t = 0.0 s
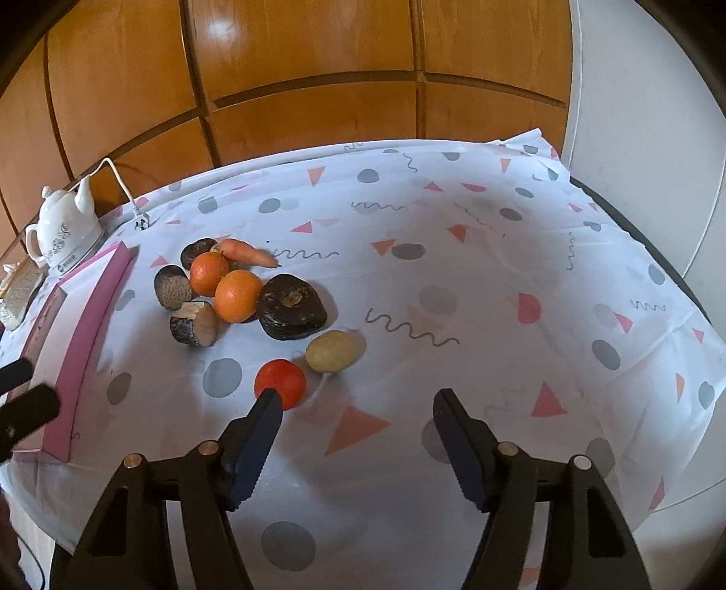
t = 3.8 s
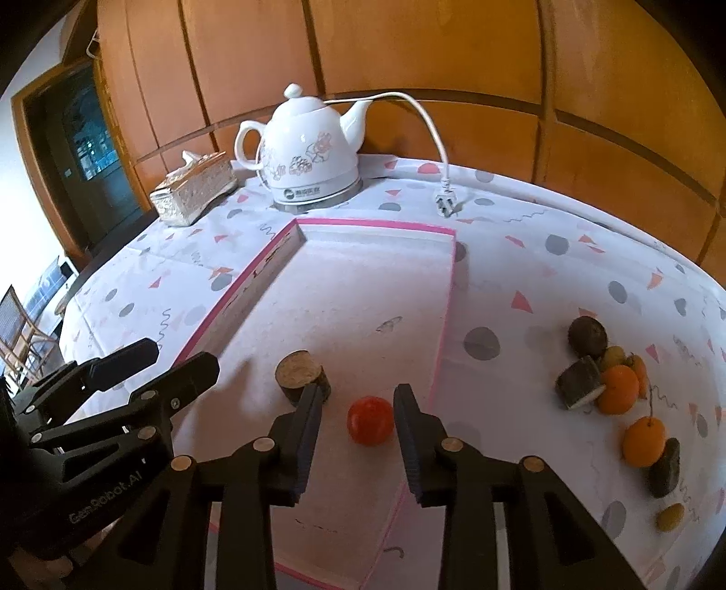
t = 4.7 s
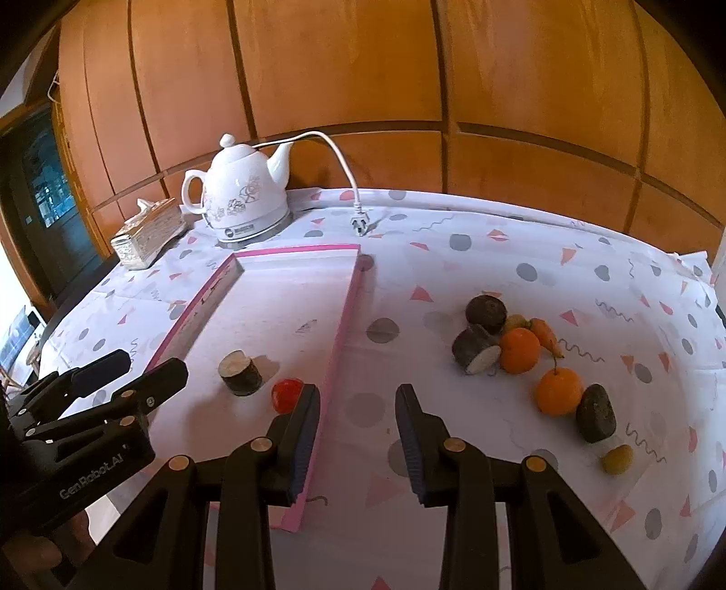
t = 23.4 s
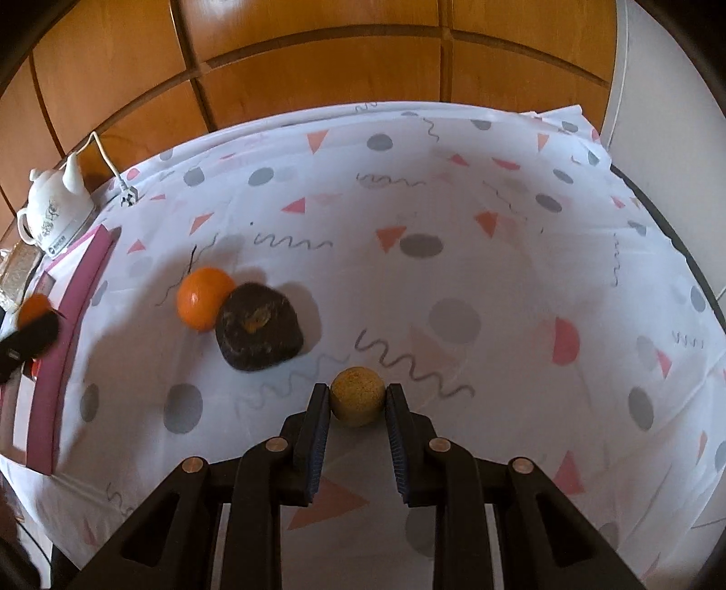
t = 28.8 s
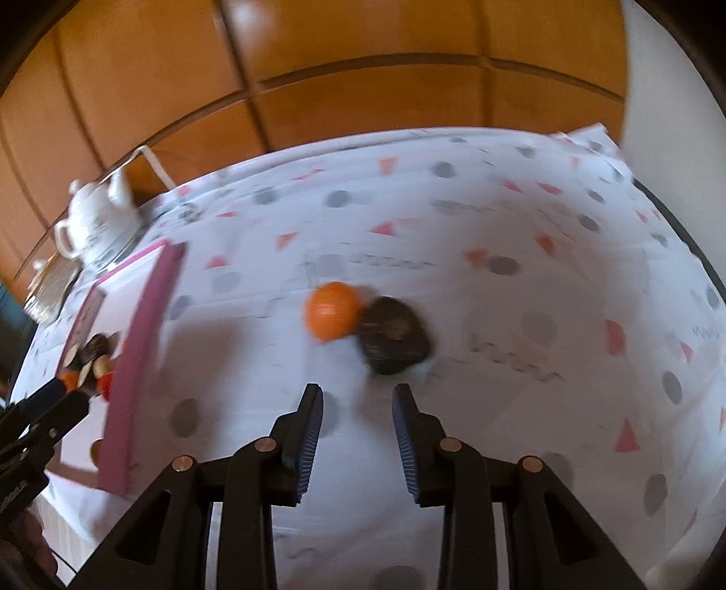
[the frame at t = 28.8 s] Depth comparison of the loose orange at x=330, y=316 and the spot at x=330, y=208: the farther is the spot at x=330, y=208.
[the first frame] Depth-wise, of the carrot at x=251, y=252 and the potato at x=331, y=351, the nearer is the potato.
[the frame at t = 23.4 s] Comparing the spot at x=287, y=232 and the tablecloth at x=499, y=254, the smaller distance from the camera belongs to the tablecloth at x=499, y=254.
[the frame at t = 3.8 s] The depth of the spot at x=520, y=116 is 0.278 m.
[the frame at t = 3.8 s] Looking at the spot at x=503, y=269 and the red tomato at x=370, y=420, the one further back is the spot at x=503, y=269.
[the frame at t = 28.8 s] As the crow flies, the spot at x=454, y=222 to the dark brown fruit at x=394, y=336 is 0.164 m.
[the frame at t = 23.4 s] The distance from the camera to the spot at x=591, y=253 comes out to 0.176 m.
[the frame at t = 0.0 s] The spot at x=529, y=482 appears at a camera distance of 0.055 m.
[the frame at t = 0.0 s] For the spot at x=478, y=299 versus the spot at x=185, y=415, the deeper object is the spot at x=478, y=299.
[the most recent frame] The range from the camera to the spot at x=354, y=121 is 0.380 m.
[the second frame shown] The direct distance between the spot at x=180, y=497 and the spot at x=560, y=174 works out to 0.517 m.
